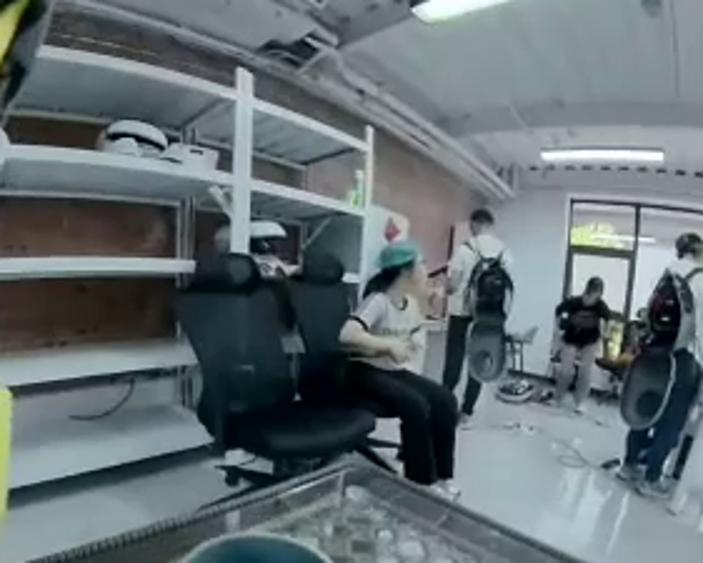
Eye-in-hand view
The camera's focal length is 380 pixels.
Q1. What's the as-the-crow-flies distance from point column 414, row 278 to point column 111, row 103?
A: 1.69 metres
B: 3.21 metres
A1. A

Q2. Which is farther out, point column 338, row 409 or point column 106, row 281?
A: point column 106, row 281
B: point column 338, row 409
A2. A

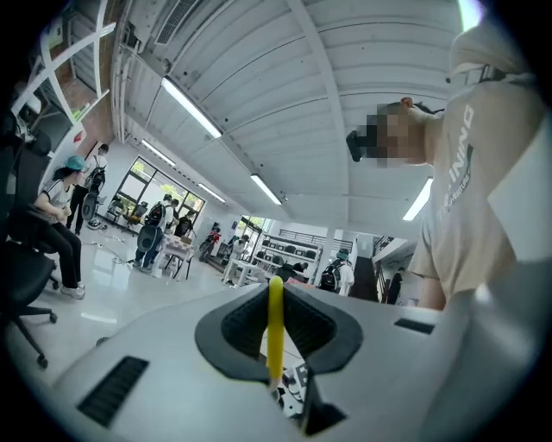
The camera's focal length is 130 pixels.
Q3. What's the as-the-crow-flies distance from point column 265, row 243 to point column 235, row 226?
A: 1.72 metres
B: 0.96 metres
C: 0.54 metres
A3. A

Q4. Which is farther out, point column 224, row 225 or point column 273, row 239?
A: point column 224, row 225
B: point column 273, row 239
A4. A

